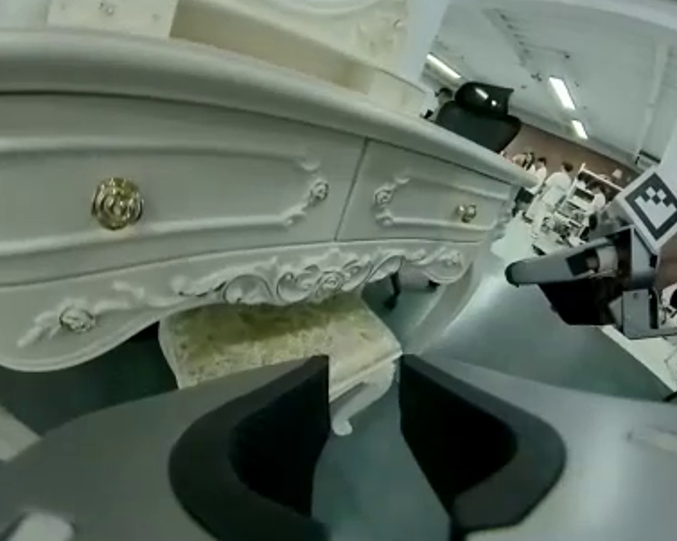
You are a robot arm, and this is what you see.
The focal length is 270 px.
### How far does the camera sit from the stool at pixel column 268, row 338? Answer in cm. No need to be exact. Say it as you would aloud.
Forty centimetres

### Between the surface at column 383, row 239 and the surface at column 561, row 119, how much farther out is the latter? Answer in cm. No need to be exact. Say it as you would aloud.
Three hundred fifty-seven centimetres

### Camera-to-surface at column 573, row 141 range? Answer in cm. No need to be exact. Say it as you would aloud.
Four hundred fifteen centimetres

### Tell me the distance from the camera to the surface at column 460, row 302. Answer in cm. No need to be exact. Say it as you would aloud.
Sixty-five centimetres

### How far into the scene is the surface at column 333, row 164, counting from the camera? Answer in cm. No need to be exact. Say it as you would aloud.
Twenty-three centimetres

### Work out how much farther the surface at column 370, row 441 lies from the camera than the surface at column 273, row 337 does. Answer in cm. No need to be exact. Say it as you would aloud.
Thirty-four centimetres

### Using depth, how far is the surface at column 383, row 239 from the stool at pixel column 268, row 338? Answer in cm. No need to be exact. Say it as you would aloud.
Twenty-two centimetres

